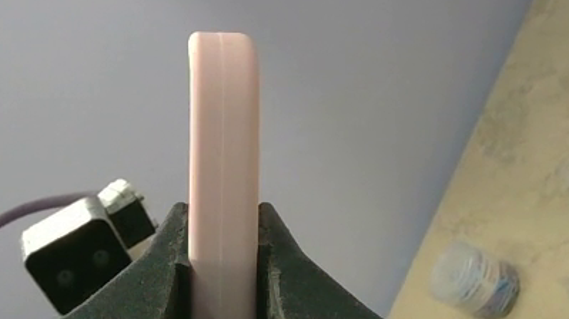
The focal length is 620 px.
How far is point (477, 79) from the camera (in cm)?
79.6
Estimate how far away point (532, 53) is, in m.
0.71
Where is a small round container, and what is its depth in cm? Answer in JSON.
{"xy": [474, 279], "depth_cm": 53.0}
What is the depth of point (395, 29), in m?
0.79
